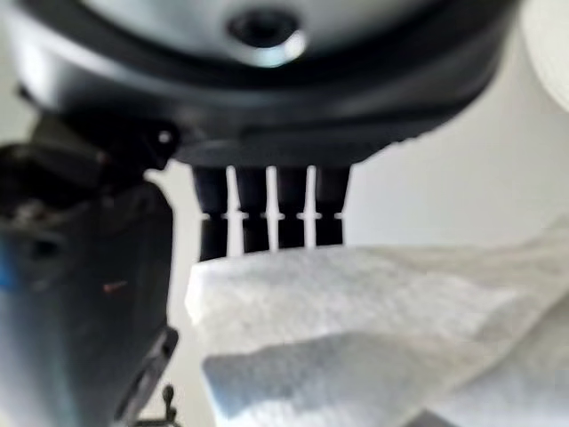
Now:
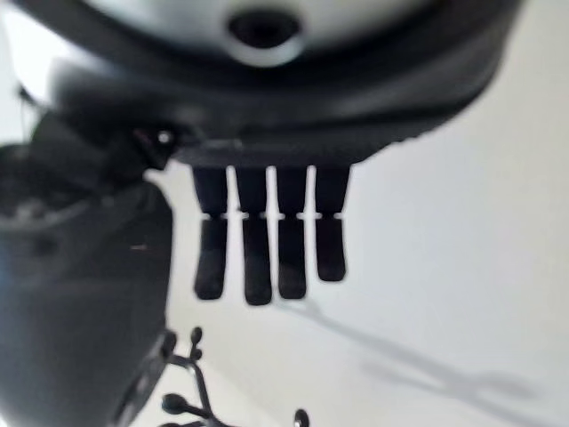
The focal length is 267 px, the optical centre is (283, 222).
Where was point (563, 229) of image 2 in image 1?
[443, 213]
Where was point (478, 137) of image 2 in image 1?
hidden
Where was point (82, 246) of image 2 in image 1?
on the gripper
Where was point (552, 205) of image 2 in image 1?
[431, 197]
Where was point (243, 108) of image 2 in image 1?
on the gripper
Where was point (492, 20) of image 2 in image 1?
on the gripper
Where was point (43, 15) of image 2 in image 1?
on the gripper
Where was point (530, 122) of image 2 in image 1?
hidden
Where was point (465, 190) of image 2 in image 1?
[369, 197]
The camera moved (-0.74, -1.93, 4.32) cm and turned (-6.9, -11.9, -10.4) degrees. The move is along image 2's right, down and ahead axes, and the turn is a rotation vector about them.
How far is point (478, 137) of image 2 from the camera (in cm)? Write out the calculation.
Same point in image 1: hidden, so can't triangulate
Depth by eye ≈ 43.4 cm
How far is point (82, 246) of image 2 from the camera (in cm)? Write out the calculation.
Same point in image 1: it moves with the camera, so can't triangulate
Depth by eye ≈ 5.4 cm
